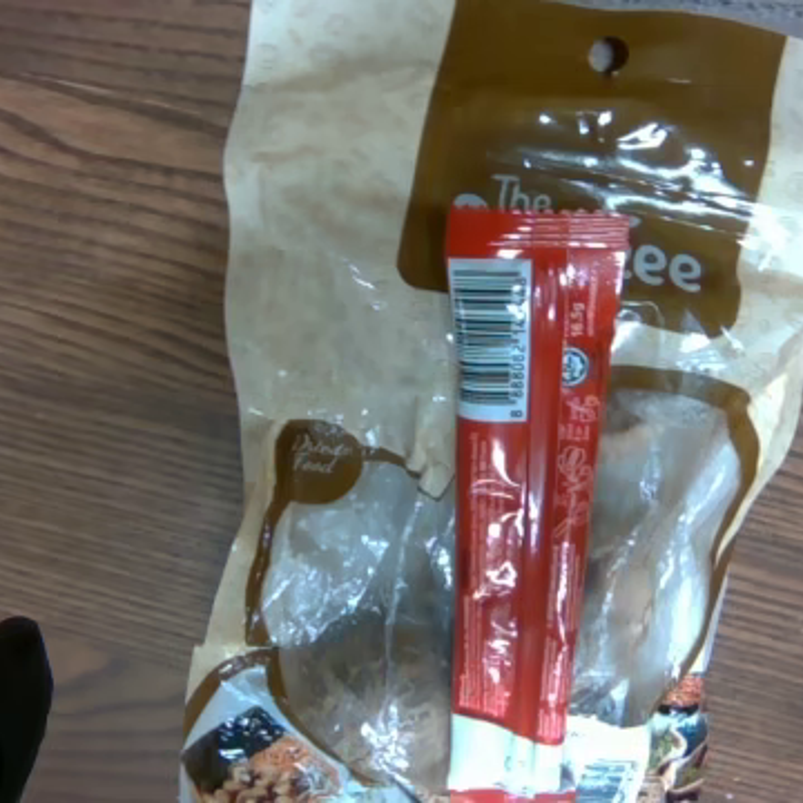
Measured end to end, the barcode at (487,279) is approximately 3.2 centimetres.
A grasp on the barcode at (487,279) requires a jaw opening of about 1.4 centimetres.
Taking depth into account, the barcode at (487,279) and the thin red plastic stick packet at (536,264) are 1.0 centimetres apart.
